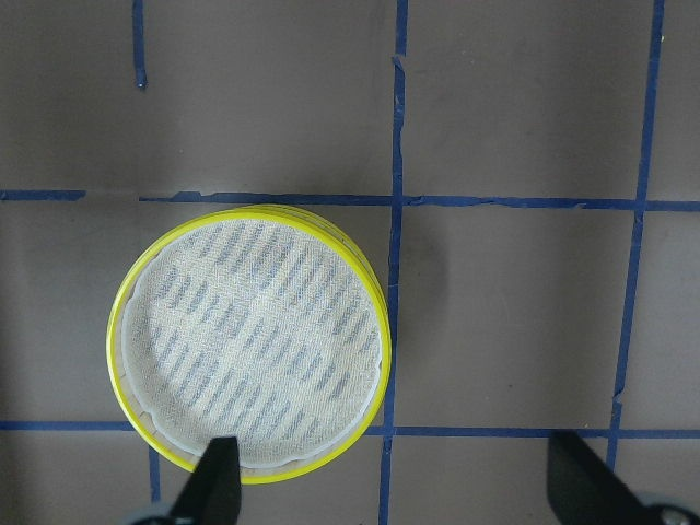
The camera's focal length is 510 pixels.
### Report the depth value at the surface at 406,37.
0.467 metres

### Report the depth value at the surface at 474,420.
0.527 metres

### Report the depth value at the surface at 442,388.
0.521 metres

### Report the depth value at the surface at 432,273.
0.502 metres

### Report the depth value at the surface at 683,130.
0.480 metres

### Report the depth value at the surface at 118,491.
0.540 metres

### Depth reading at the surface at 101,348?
0.515 metres

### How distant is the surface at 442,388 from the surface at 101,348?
0.349 metres

